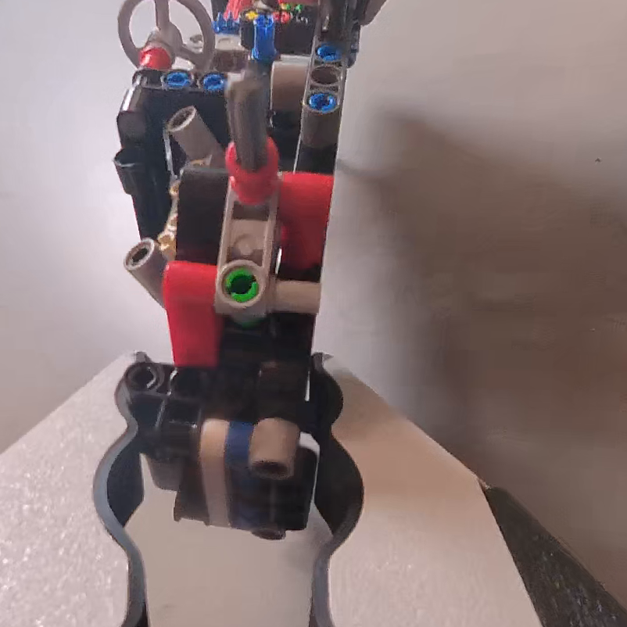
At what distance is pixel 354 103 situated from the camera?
29.6cm

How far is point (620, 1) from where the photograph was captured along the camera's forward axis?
286 mm

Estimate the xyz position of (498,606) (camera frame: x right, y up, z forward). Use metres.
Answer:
(0.022, -0.036, 0.074)

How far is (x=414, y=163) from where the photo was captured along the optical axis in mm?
264

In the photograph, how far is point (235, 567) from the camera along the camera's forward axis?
179mm

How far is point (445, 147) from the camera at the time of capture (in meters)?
0.26

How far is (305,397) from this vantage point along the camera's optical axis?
0.10 meters

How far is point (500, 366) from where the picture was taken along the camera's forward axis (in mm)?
201

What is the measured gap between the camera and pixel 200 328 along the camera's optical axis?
10.3 centimetres

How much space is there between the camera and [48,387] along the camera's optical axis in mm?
242
